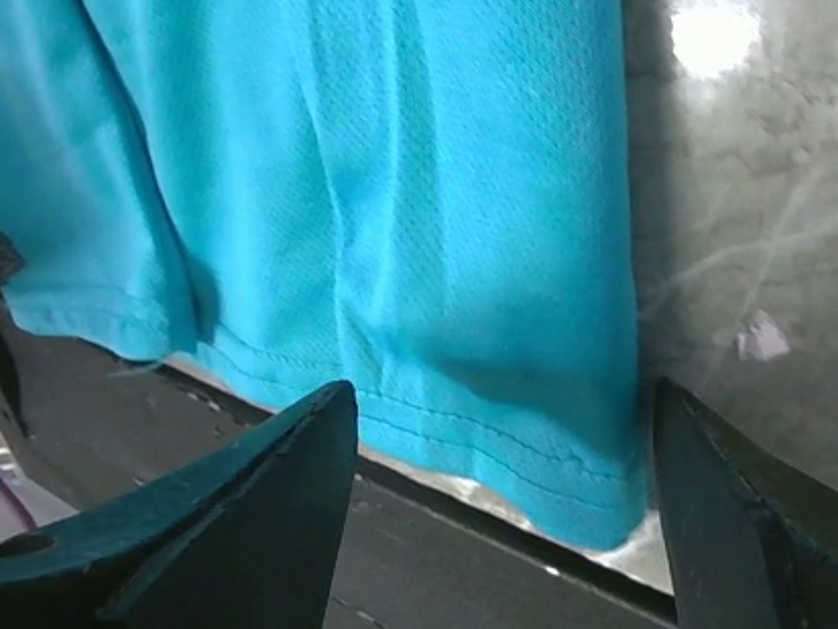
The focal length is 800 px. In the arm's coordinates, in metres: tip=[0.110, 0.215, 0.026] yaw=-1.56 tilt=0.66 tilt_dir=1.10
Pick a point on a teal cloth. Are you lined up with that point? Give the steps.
Teal cloth: pixel (273, 82)
Spot straight below the gripper: (511, 394)
Offset right in the image ≈ -0.069 m
Offset up in the image ≈ 0.045 m
Image right, in the arm's axes = (cos(yaw), sin(yaw)) = (cos(-1.56), sin(-1.56)) = (0.011, -1.000)
Image up, in the arm's axes = (-sin(yaw), cos(yaw)) = (1.000, 0.011)
Move = offset right × image right + offset up × image up = -0.069 × (0.011, -1.000) + 0.045 × (1.000, 0.011) = (0.044, 0.069) m
Goal = tip + move = (0.110, 0.215) + (0.044, 0.069) = (0.154, 0.284) m
Distance to move = √(0.044² + 0.069²) = 0.082 m
Lined up (within 0.02 m)? 0.082 ≥ 0.02, so no
